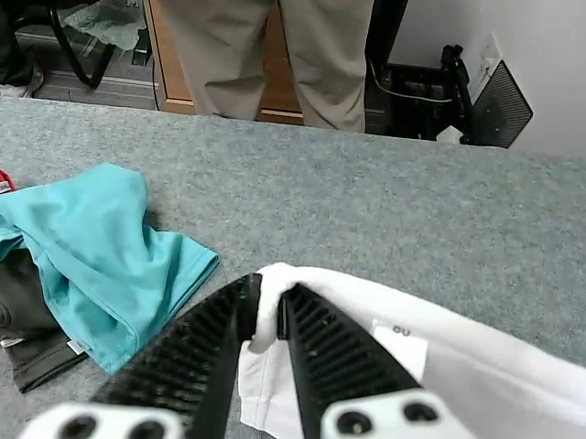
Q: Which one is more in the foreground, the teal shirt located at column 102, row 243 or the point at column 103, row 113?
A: the teal shirt located at column 102, row 243
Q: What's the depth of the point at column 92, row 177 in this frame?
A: 46.8cm
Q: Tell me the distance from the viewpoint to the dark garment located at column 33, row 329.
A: 39.5cm
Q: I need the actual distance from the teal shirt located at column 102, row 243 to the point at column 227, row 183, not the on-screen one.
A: 16.7cm
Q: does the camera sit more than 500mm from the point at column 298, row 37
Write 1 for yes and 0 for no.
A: 1
